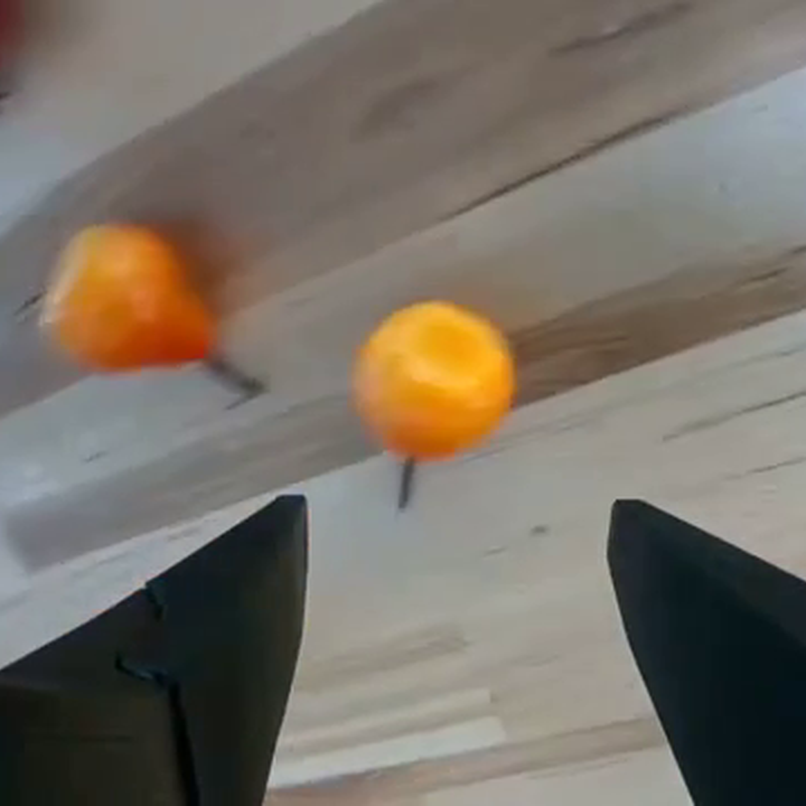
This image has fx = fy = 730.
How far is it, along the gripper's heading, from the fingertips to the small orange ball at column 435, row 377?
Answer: I'd say 34 mm.
